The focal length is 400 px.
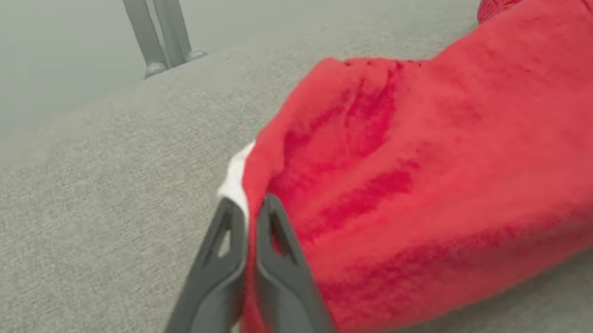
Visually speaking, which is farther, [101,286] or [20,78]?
[20,78]

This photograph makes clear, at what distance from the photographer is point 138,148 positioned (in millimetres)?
234

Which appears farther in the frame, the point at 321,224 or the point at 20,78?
the point at 20,78

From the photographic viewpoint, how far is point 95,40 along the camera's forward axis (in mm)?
558

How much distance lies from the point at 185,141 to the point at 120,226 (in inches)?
2.74

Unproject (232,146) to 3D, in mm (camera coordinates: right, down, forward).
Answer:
(-36, -12, 225)

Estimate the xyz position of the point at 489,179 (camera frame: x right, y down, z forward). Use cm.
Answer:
(6.0, 0.4, 13.5)

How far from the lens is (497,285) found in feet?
0.40

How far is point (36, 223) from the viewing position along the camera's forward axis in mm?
193

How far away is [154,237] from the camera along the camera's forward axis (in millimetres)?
179

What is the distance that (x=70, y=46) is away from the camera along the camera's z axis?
542mm

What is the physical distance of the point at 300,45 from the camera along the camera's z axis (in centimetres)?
32.6

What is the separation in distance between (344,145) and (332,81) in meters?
0.03

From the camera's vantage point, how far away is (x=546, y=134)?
0.488 ft

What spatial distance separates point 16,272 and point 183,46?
1.737ft

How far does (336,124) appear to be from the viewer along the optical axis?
0.15 meters

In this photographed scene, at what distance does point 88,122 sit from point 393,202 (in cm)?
23.4

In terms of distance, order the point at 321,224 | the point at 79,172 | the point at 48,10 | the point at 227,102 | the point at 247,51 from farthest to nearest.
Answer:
the point at 48,10, the point at 247,51, the point at 227,102, the point at 79,172, the point at 321,224

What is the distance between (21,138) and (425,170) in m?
0.28

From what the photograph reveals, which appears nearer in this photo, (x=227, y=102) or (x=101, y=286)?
(x=101, y=286)

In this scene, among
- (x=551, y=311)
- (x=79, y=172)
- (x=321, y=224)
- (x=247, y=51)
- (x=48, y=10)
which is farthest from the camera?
(x=48, y=10)

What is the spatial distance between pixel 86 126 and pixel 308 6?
21.75 inches

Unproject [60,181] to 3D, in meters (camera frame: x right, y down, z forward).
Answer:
(-0.140, 0.009, 0.219)
